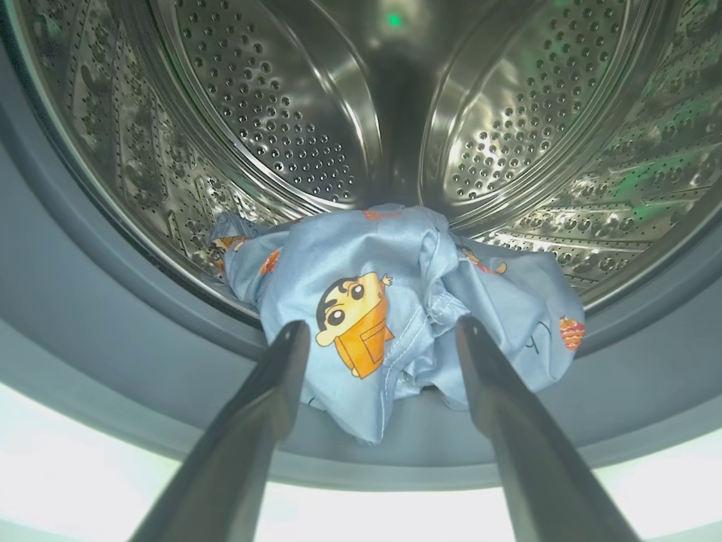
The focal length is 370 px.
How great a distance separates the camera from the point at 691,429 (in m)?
0.12

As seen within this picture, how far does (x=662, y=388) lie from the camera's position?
0.14m

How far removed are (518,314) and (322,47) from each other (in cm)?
27.9

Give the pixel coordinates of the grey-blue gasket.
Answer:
(25, 264)

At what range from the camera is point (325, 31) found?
301mm

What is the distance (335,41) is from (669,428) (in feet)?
1.12

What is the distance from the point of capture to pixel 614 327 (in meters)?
0.17

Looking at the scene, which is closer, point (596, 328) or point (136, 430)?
point (136, 430)

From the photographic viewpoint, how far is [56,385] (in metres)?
0.11

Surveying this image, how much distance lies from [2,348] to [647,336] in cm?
23.5

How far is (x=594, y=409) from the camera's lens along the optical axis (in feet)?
0.49

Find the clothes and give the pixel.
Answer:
[393,301]

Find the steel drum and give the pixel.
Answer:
[514,113]

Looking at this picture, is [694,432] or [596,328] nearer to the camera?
[694,432]

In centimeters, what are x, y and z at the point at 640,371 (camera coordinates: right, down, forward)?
(12.1, 4.4, 14.9)

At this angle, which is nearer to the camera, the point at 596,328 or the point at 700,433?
the point at 700,433

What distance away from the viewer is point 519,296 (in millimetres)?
161

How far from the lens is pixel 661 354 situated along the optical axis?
14.7 cm

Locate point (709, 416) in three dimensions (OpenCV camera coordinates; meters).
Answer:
(0.125, 0.053, 0.118)

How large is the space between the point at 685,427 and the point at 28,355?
0.716 feet
